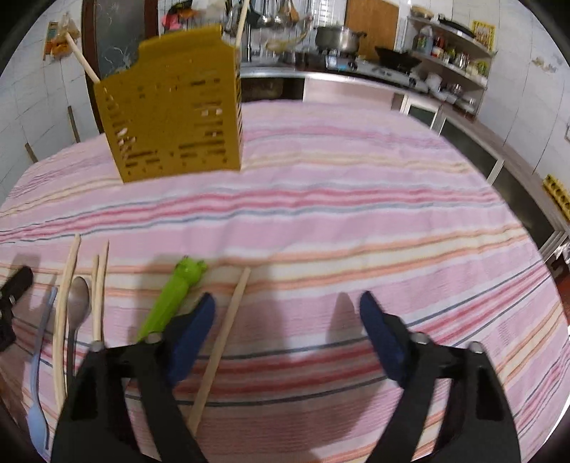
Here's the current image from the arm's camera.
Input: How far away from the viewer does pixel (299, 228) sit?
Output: 16.7 centimetres
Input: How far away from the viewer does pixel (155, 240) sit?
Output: 15.2 centimetres
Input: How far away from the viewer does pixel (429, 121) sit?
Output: 103.6 centimetres
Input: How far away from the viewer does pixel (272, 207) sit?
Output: 17.9 centimetres
